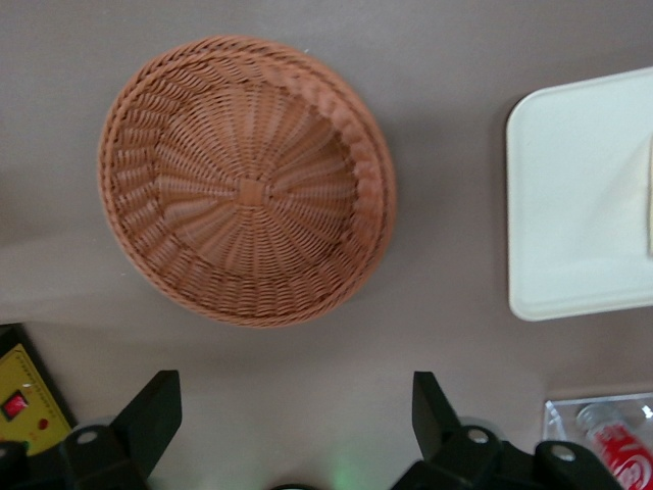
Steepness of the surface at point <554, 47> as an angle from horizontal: 0°
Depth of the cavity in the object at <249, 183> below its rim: 5 cm
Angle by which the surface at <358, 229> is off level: 54°
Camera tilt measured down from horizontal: 66°
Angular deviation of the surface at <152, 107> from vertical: 32°
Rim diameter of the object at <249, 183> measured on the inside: 28 cm
